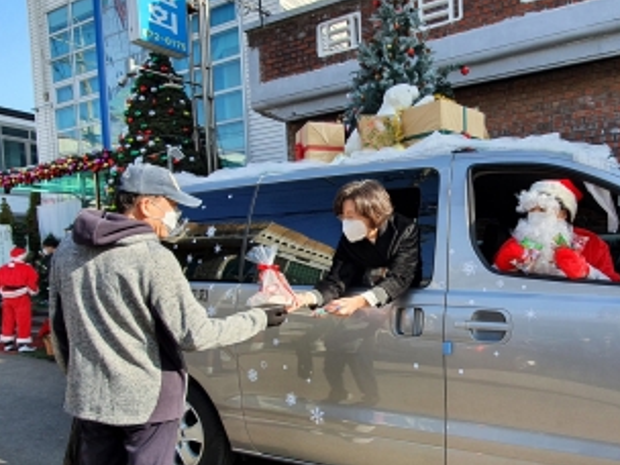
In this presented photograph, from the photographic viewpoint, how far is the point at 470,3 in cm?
674

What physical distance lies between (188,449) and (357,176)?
200cm

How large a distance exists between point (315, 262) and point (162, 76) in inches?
343

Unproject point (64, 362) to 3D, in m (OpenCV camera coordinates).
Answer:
(-1.07, 0.58, 2.66)

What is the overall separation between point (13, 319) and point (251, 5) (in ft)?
23.6

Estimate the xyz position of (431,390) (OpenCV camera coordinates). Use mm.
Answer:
(567, 734, 2531)

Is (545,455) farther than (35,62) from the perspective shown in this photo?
No

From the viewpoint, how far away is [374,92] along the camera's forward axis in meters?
5.82

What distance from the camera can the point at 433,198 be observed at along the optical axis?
2.74m

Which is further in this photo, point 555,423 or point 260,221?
point 260,221

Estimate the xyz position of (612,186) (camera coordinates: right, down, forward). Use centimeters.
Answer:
(135, -21, 237)

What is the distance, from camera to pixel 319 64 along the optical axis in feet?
26.7

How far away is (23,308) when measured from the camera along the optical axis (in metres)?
9.74

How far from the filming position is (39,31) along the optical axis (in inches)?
711

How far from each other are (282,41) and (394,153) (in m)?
5.99

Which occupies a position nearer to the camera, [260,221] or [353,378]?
[353,378]

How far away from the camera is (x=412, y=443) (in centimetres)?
261

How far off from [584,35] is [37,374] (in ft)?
25.1

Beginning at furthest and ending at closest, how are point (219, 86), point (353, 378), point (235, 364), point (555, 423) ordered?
point (219, 86) > point (235, 364) > point (353, 378) > point (555, 423)

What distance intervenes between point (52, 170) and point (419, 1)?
815 centimetres

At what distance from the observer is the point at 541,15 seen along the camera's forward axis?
19.8 ft

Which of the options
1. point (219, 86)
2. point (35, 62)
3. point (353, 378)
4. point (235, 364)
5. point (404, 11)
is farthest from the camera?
point (35, 62)

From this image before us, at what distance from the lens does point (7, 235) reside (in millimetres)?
13828
